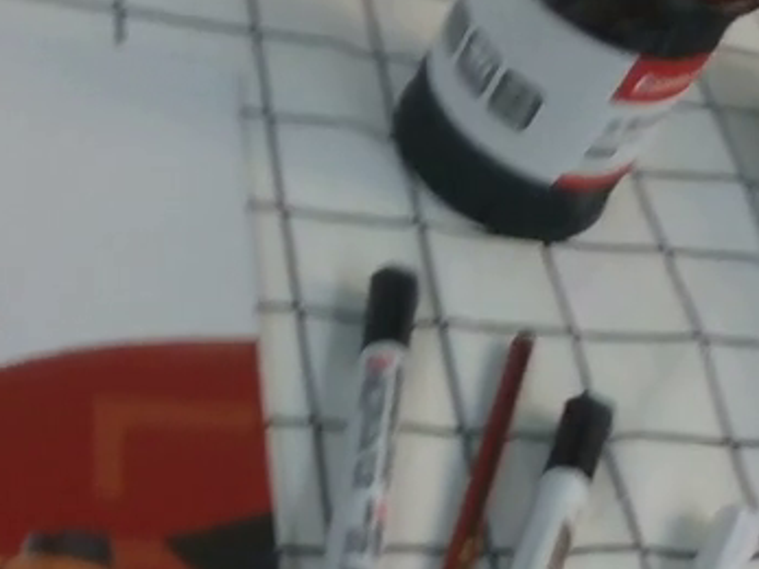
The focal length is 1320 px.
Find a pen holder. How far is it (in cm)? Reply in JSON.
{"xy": [565, 55], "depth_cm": 39.3}
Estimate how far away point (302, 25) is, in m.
0.475
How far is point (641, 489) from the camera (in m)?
0.403
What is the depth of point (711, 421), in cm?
42.9
